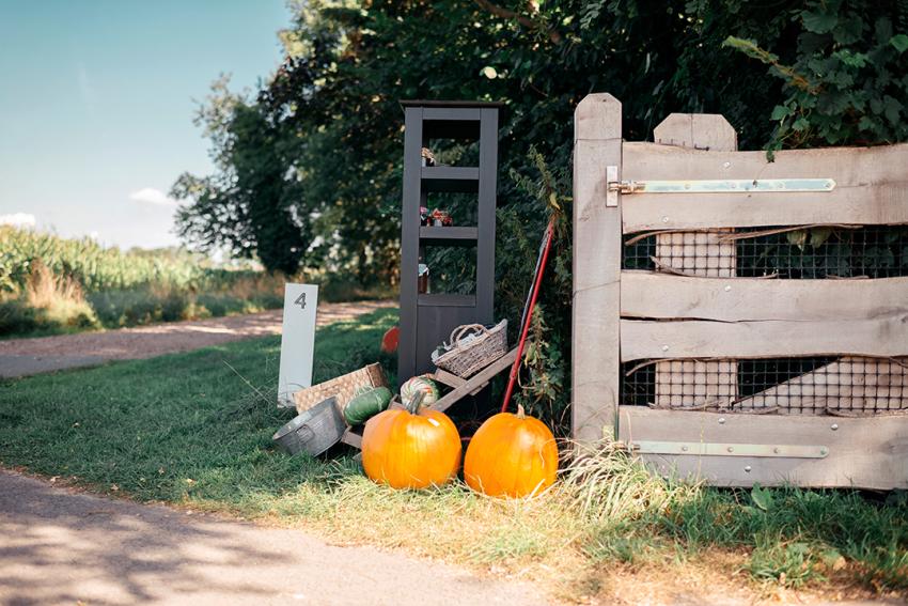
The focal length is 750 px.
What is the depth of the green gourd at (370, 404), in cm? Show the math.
Edge pixels: (344, 419), (390, 390)
True span: about 33.2 cm
Apparent span = sqrt((390 - 344)^2 + (419 - 390)^2) = 54 px
Distance = focal length * true span / apparent span = 750 * 33.2 / 54 = 461.1 cm
